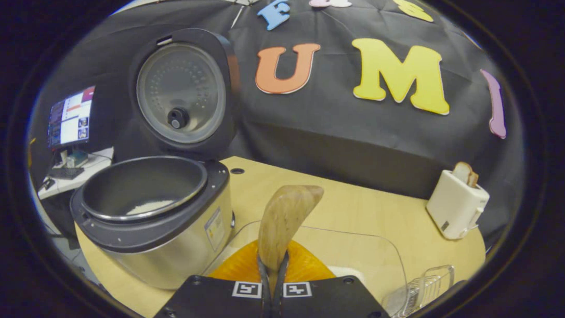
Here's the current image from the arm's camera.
From the camera's point of view, how much farther is pixel (333, 81) than pixel (328, 200)?
(a) 17.7 centimeters (b) 29.2 centimeters (c) 10.8 centimeters
c
Okay, pixel (376, 283) versus pixel (342, 193): which one's closer to the camera?
(a) pixel (342, 193) (b) pixel (376, 283)
b
Give an estimate of the distance between pixel (334, 108) and pixel (328, 200).
(a) 37.7 centimeters (b) 24.2 centimeters (c) 15.5 centimeters (d) 58.9 centimeters
a
What is the distance between the camera and pixel (334, 108)?
(a) 60.1 centimeters (b) 27.7 centimeters (c) 12.8 centimeters (d) 130.3 centimeters
a
What is the distance between the camera and pixel (301, 103)?
(a) 67.5 centimeters (b) 31.2 centimeters (c) 315.9 centimeters (d) 146.0 centimeters
a
How far is it from pixel (301, 103) over to pixel (342, 193)?
(a) 130.3 centimeters (b) 42.9 centimeters (c) 74.8 centimeters
b
